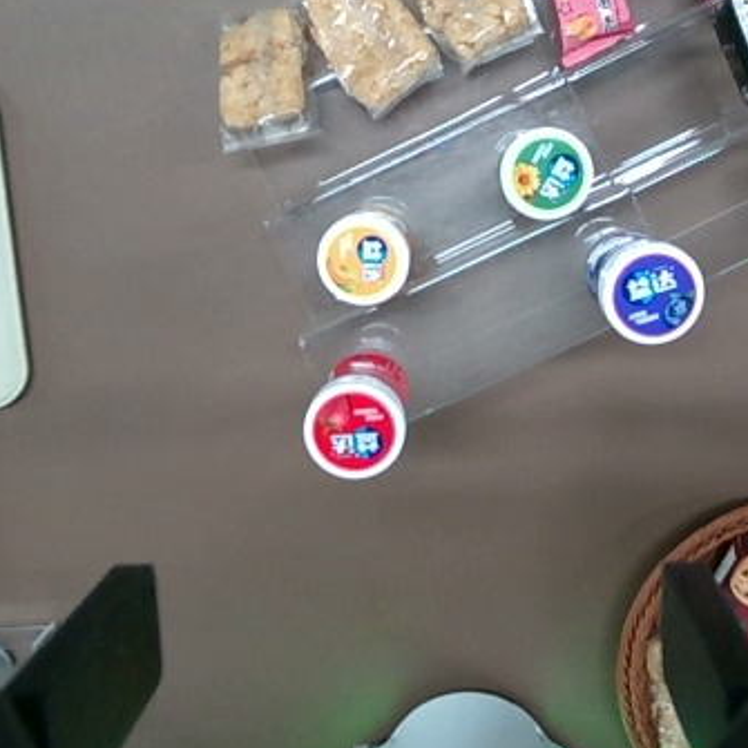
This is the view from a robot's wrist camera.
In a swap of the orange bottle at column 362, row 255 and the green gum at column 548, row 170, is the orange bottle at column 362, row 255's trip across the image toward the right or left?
Right

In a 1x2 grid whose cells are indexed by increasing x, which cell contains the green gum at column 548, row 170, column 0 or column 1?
Column 1

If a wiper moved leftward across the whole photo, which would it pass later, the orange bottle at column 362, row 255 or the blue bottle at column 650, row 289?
The orange bottle

